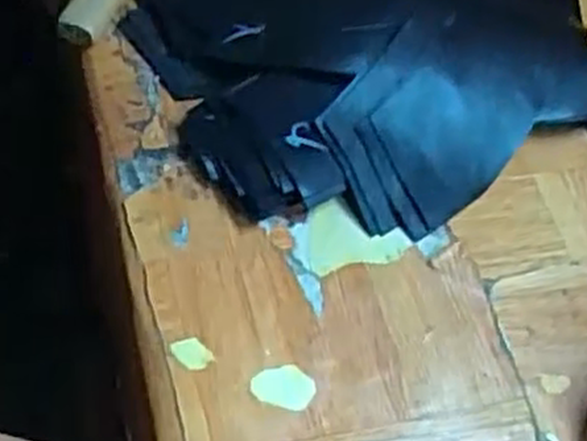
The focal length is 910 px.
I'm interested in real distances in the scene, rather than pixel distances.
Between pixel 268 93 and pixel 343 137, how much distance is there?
48mm

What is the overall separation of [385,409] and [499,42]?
0.232m

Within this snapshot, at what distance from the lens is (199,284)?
42.4cm

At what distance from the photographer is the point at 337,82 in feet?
1.579

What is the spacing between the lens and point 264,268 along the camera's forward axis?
0.437m

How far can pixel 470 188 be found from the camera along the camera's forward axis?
48.1 cm

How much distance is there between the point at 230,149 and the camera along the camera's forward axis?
1.522 feet

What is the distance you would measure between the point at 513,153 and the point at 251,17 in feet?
0.525

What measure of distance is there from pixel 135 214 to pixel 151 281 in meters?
0.040

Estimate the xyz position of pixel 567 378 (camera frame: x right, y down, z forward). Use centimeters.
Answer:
(12.5, 7.3, 43.2)

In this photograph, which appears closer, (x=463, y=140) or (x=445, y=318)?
(x=445, y=318)

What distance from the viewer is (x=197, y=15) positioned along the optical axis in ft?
1.722

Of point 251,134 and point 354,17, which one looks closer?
point 251,134

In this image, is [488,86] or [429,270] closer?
[429,270]

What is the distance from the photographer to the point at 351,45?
49.5cm

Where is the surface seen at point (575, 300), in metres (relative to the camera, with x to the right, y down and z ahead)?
(0.137, 0.040, 0.460)

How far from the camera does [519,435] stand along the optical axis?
408 millimetres

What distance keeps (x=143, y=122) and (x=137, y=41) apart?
6.1 centimetres

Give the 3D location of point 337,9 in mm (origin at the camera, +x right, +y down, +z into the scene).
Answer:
(23, -117, 519)

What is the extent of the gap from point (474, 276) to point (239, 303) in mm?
116

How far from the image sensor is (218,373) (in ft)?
1.310
